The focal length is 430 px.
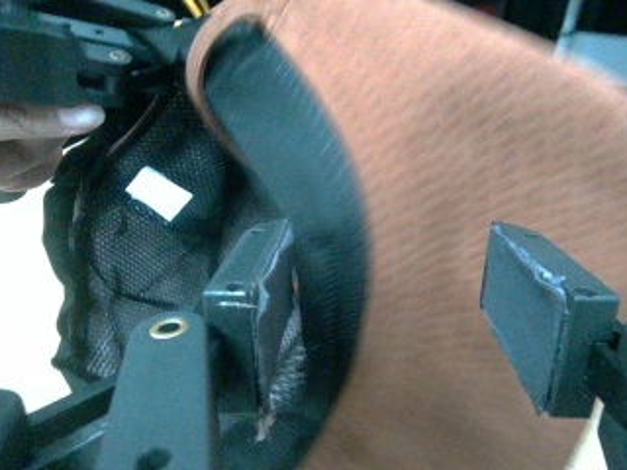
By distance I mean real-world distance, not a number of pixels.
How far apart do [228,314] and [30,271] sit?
0.441 metres

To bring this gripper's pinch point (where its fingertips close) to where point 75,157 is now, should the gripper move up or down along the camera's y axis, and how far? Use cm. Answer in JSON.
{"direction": "up", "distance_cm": 4.2}

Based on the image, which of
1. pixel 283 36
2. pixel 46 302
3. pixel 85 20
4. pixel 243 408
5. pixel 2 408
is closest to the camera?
pixel 2 408

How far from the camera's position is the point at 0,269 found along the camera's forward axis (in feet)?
1.436

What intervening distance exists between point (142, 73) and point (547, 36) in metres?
1.718

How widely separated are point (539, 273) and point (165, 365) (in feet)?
0.217

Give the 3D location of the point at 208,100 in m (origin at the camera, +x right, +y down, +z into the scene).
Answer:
(-0.039, -0.050, 0.163)

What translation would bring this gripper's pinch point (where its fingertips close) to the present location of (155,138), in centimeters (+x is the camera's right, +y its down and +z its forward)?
(-8.8, -5.0, 8.5)

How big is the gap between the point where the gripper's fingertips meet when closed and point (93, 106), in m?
0.130

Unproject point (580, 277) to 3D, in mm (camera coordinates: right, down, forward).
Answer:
(48, 8, 73)

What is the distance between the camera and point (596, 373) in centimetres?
6.8

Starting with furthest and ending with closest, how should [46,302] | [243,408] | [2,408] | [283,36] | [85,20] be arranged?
1. [46,302]
2. [85,20]
3. [283,36]
4. [243,408]
5. [2,408]

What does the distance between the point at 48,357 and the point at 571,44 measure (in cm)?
171.1

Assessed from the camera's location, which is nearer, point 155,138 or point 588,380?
point 588,380

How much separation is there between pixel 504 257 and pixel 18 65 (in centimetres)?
16.5

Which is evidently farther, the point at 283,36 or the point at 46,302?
the point at 46,302

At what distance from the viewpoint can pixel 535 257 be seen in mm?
81

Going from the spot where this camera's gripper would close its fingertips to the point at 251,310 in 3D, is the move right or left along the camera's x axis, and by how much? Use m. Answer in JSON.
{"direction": "left", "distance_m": 0.028}

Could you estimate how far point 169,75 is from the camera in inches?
7.31

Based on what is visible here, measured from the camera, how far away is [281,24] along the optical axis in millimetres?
152

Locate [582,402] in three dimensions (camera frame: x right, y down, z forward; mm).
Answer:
(48, 30, 72)

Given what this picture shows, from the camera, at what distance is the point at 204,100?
0.536 feet

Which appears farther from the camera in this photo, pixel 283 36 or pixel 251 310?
pixel 283 36

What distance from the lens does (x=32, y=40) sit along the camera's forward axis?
148 millimetres

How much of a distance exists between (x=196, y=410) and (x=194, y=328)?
19 mm

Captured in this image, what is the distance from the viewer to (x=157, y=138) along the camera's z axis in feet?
0.642

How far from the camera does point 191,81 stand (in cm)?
16.6
